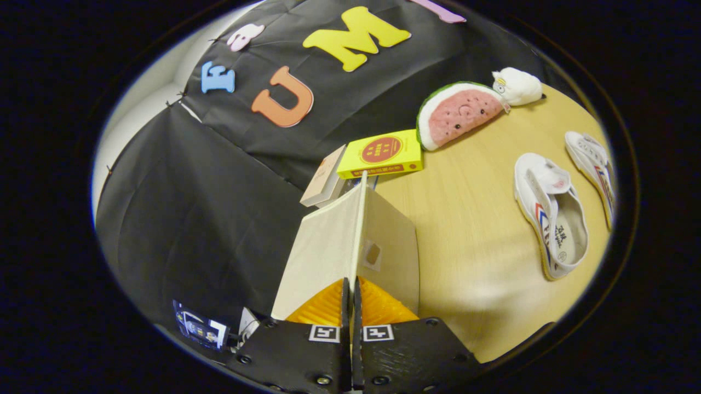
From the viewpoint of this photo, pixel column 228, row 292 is 644 mm away.
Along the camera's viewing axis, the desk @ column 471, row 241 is 249 mm out.
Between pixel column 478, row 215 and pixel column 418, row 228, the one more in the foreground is pixel column 478, row 215.
